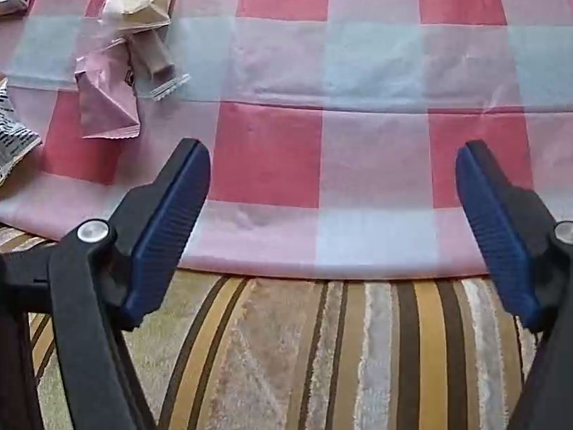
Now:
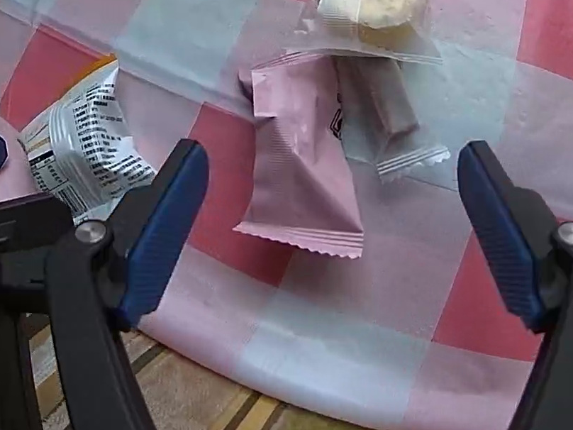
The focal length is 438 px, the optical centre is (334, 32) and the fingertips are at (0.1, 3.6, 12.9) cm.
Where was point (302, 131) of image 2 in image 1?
[101, 77]
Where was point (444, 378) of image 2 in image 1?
[223, 224]
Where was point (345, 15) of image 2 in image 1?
[115, 10]
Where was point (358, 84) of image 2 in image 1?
[136, 52]
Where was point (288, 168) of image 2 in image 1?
[96, 98]
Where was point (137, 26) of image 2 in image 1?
[16, 58]
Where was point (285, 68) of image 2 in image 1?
[93, 51]
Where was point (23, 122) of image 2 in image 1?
out of view
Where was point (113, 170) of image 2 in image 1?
[10, 135]
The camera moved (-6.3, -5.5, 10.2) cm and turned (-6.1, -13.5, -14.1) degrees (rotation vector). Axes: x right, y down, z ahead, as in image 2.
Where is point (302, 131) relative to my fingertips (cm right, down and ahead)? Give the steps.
In image 1: (101, 77)
Lens distortion: significant, but it mostly cancels in the depth
Corrected for the turn = (101, 77) rotated by (6.1, 13.5, 14.1) degrees = (222, -12)
Disparity in y = -12 - 131 = -143 px
Pixels from centre = -12 - 32 = -44 px
Depth = (focal length × move down - pixels from centre × move ahead) / disparity = (438 × (-5.5) - (-44) × 10.2) / (-143) = (-2409 - (-448.8)) / (-143) = -1960.2 / (-143) = 13.7 cm
Right of the camera = (x - centre x) × depth / focal length = (302 - 334) × 13.7 / 438 = -1.0 cm
Down from the camera = (y - centre y) × depth / focal length = (131 - 32) × 13.7 / 438 = 3.1 cm
From the fingertips = (right, down, depth) - fingertips = (-1.0, 3.1, 13.7) - (0.1, 3.6, 12.9) = (-1.1, -0.5, 0.8) cm
Would the fingertips close on that exact spot? maybe
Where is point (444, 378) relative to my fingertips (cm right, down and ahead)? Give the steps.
In image 1: (223, 224)
Lens distortion: too large to triangulate
Depth by eye ≈ 10.9 cm
Right of the camera ≈ 3.7 cm
Down from the camera ≈ 11.6 cm
From the fingertips = (right, down, depth) - fingertips = (3.7, 11.6, 10.9) - (0.1, 3.6, 12.9) = (3.6, 8.0, -2.0) cm
Would the fingertips close on that exact spot? no
